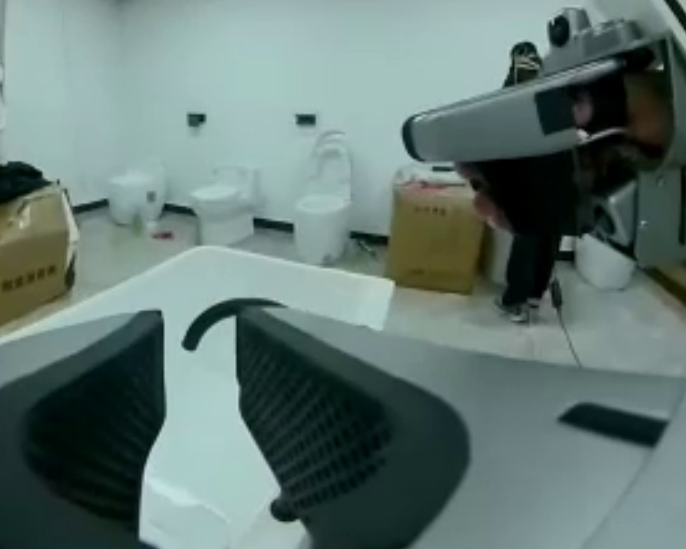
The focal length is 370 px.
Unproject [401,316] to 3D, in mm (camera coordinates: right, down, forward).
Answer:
(332, 242, 2359)

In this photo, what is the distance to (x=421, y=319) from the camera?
2342mm

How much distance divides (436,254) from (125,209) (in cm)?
248.6

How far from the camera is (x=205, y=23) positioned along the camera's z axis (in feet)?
9.180

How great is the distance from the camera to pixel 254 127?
3.142 meters

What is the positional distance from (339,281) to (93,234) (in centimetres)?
249.9

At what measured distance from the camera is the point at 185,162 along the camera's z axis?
3.365 metres

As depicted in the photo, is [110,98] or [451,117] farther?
[110,98]

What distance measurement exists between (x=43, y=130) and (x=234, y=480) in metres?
3.279

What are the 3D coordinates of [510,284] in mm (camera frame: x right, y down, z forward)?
(974, 92, 2367)

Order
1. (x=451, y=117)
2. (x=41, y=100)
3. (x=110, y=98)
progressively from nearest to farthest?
(x=451, y=117) → (x=41, y=100) → (x=110, y=98)

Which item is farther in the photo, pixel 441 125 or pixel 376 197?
pixel 376 197

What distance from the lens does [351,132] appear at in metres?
3.060

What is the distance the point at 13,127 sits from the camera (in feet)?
6.914

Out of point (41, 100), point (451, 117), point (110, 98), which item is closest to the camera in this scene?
point (451, 117)

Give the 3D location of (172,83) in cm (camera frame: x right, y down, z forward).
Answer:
(-159.0, -183.4, 306.3)

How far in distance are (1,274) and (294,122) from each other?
2547 millimetres

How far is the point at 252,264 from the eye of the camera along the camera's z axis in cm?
138.2

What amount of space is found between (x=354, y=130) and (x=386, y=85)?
45.1 cm

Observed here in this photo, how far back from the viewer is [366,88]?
2898 millimetres

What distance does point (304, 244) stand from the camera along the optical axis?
286.9 cm

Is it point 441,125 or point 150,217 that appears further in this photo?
point 150,217

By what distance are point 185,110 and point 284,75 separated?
1083 mm
